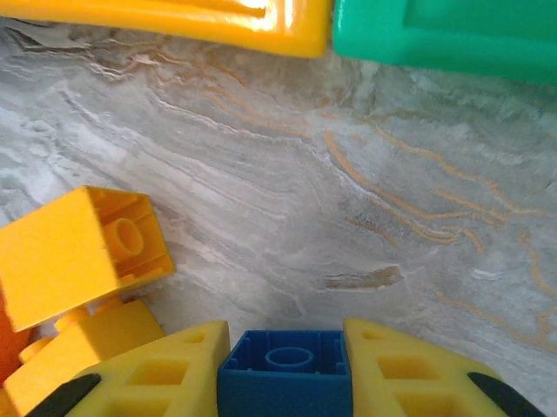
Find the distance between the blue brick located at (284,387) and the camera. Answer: 73mm
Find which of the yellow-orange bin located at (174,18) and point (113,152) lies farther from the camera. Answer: point (113,152)
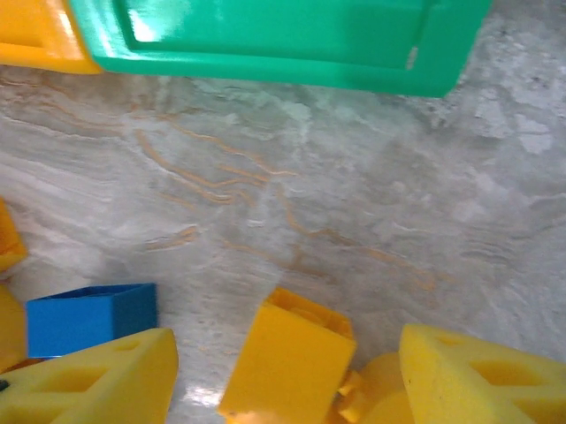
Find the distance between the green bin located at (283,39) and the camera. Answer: 105mm
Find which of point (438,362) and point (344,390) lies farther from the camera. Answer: point (344,390)
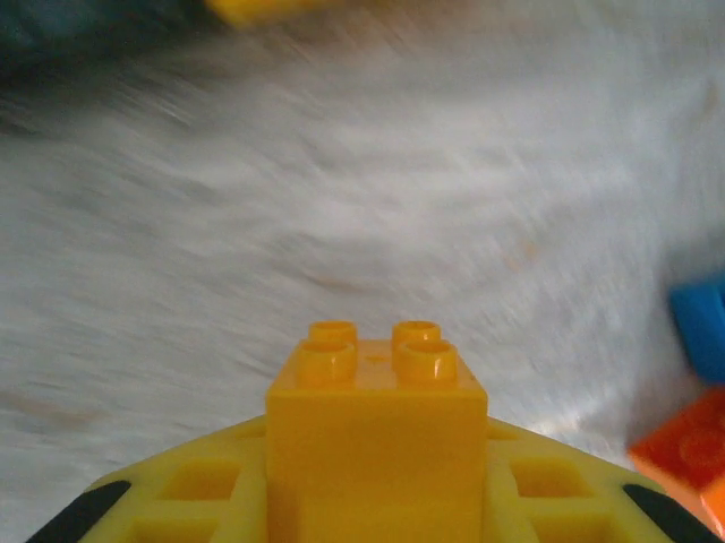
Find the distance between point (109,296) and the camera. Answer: 140mm
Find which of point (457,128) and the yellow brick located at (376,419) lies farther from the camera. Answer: point (457,128)
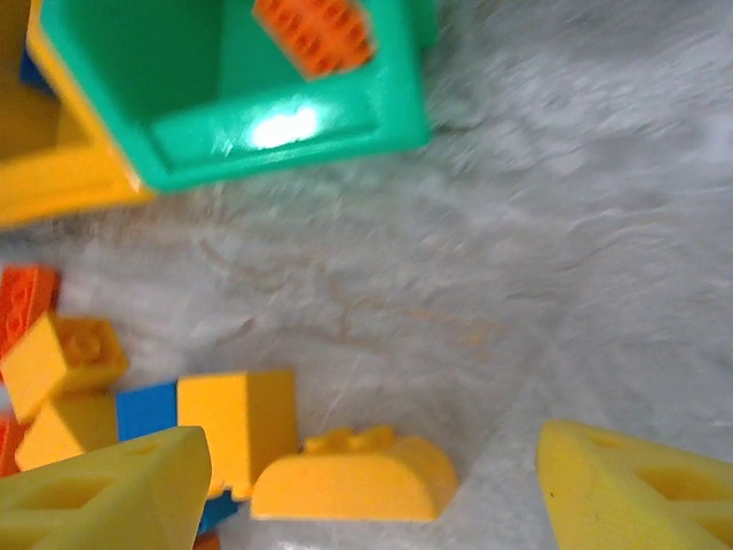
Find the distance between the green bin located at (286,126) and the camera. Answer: 156mm
